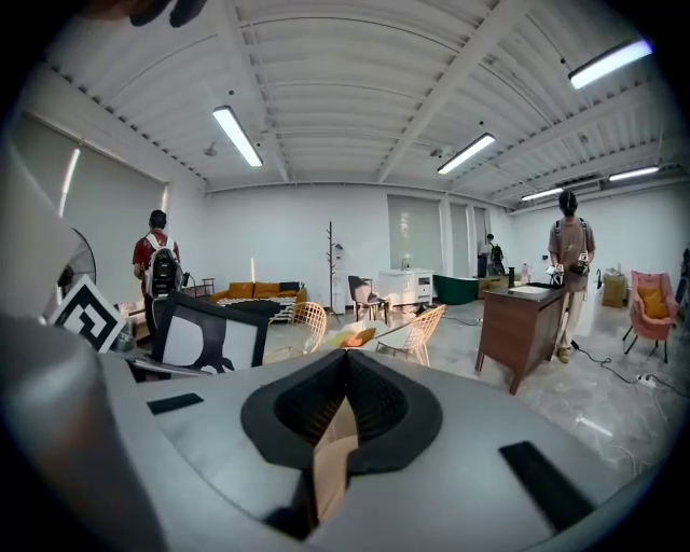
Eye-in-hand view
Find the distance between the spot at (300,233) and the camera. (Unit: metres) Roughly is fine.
3.35 m
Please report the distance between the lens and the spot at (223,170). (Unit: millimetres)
2545 mm
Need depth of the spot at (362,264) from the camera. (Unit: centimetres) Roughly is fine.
351 cm
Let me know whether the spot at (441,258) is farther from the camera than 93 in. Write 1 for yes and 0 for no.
1
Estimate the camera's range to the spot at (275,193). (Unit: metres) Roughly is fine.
3.26 m
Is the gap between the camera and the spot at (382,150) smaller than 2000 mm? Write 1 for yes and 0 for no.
0
